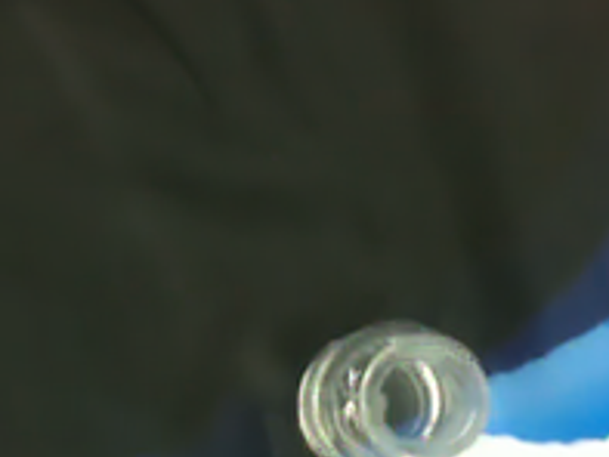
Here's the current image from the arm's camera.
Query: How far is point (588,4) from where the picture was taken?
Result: 48.0cm
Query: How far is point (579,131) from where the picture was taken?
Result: 47.4cm
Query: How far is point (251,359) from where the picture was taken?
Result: 44.7cm
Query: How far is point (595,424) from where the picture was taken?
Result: 46.2cm
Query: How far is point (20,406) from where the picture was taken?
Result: 43.5cm
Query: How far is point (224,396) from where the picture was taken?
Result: 44.4cm
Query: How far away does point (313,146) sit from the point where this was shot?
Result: 45.9cm
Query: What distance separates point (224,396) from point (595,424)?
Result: 12.2cm
